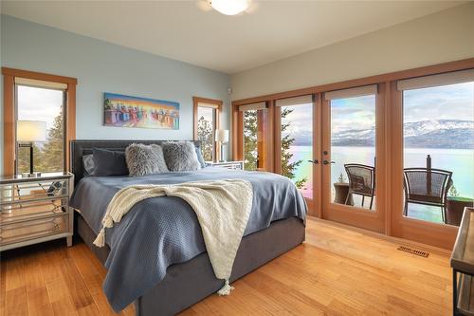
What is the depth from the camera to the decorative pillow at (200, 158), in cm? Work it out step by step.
Edge pixels: (195, 145), (203, 167)
Actual size across the view ≈ 37.6 cm
Size in the image = sqrt((203 - 195)^2 + (167 - 145)^2) = 23 px
Focal length ≈ 240 px
Depth = focal length * actual size / size in the image = 240 * 37.6 / 23 = 392.3 cm
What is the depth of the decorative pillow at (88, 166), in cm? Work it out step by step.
Edge pixels: (87, 154), (90, 175)
Actual size across the view ≈ 27.2 cm
Size in the image = sqrt((90 - 87)^2 + (175 - 154)^2) = 21 px
Depth = focal length * actual size / size in the image = 240 * 27.2 / 21 = 310.9 cm
